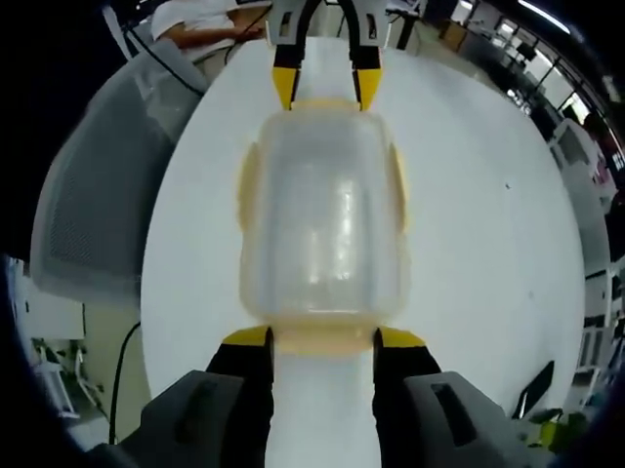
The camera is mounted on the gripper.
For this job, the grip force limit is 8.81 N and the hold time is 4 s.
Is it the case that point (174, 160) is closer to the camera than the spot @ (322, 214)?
No

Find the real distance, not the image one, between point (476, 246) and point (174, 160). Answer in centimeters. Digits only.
45

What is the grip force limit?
The grip force limit is 8.81 N.

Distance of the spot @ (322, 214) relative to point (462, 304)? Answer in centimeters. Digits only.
20

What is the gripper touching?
A clear plastic container

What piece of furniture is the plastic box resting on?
Table

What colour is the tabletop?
White

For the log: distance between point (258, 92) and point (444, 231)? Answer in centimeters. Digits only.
36

